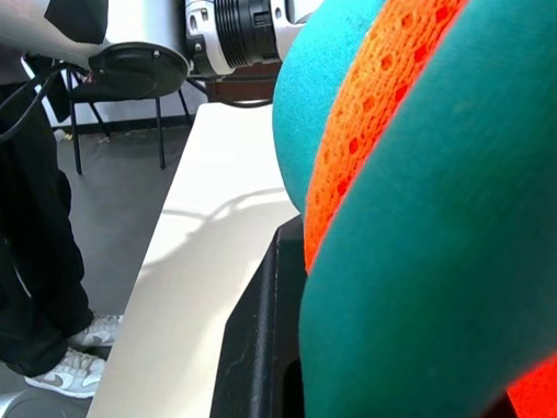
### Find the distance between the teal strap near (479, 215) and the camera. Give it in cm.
It's roughly 5.1 centimeters from the lens.

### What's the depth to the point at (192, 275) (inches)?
It's about 14.8 inches away.

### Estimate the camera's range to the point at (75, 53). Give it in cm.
It's 29.9 centimeters away.

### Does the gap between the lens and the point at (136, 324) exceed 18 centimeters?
Yes.

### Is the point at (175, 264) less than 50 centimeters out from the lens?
Yes.

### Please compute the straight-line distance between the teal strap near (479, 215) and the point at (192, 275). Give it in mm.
Straight line: 345 millimeters.

